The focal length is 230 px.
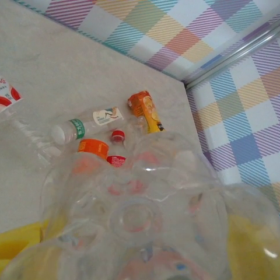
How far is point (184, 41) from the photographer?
2.428 feet

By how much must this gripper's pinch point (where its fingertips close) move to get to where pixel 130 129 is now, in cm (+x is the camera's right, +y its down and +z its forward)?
(-2.6, -6.2, 50.2)

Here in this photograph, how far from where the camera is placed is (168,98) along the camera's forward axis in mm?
797

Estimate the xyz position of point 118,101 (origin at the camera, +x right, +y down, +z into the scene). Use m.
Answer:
(-0.056, -0.103, 0.611)

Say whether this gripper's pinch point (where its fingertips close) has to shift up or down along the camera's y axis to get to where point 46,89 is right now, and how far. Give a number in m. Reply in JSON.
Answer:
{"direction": "up", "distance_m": 0.139}

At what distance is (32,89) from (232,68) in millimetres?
712

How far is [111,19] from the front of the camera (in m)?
0.61

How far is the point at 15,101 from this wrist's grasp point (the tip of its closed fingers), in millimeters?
338

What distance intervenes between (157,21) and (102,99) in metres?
0.29

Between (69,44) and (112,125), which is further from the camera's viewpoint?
(69,44)

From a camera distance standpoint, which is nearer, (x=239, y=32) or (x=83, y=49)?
(x=83, y=49)

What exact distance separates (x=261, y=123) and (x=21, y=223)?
738 mm

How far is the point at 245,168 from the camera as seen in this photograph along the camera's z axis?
2.539ft

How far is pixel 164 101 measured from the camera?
2.532ft

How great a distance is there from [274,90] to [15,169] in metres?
0.77

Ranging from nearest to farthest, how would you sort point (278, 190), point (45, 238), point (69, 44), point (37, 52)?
1. point (45, 238)
2. point (37, 52)
3. point (69, 44)
4. point (278, 190)

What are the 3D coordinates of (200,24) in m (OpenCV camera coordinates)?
(0.183, -0.350, 0.688)

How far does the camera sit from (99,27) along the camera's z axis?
2.074ft

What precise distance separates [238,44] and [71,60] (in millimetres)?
587

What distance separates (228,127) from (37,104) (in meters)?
0.66

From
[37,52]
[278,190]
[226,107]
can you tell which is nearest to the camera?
[37,52]

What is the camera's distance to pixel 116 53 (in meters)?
0.69

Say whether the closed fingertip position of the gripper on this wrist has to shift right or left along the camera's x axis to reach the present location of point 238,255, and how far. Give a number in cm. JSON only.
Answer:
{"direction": "right", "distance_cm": 2.9}

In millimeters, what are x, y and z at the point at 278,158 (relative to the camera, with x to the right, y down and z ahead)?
(436, 58, 706)

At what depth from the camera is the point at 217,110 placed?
0.88 m

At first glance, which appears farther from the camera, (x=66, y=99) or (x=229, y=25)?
(x=229, y=25)

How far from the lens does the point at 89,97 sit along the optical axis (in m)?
0.55
